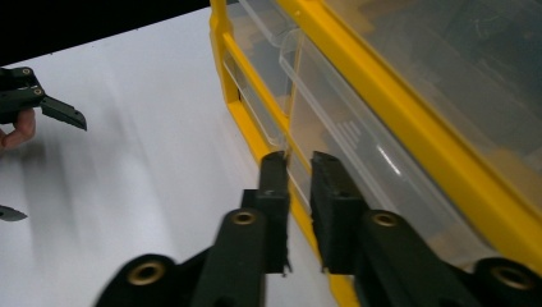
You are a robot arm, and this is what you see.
What's the depth to the point at column 175, row 283? Give it in centimeters. Tell me briefly.
=> The depth is 5.8 cm.
Where along the depth axis is the point at column 108, row 192, counting from the camera? Give it in centimeters. Tell me briefly.
=> I'd estimate 30.3 cm.
The point at column 72, row 45 vs the point at column 221, row 123: how much deeper into the scene is the first? Give it in centimeters. Tell me briefly.
=> 10.1 cm, approximately.
how far between the point at column 63, row 55 and the point at column 198, row 37
Give it in centimeters. Tell me briefly.
=> Estimated: 19.9 cm.
